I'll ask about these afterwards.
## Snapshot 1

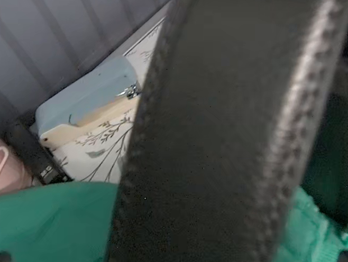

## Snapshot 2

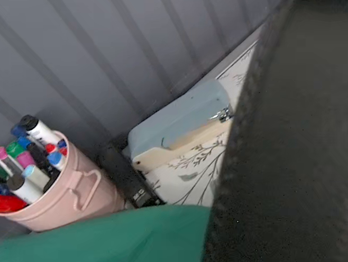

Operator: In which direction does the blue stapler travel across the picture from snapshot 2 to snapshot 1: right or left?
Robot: left
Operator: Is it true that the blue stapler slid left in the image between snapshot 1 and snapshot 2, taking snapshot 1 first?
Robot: no
